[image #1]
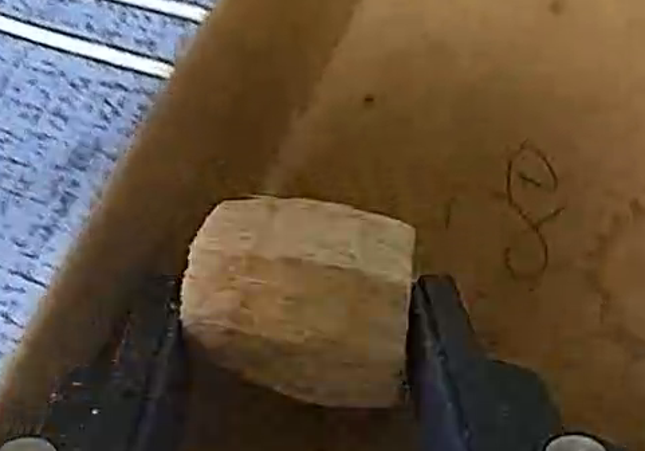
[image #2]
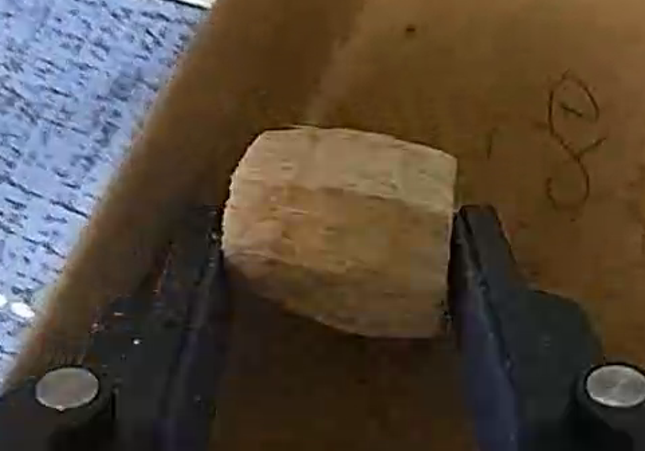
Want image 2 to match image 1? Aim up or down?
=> up
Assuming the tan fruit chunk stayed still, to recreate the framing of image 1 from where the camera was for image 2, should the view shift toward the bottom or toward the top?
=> toward the top
